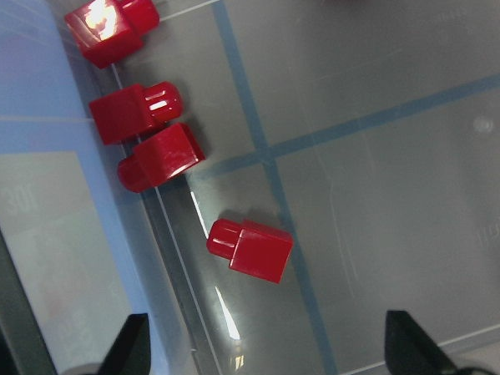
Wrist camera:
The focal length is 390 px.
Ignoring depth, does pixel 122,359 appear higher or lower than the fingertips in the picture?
lower
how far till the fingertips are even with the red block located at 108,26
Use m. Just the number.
0.113
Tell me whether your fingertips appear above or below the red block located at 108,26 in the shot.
below
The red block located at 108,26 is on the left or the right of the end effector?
left
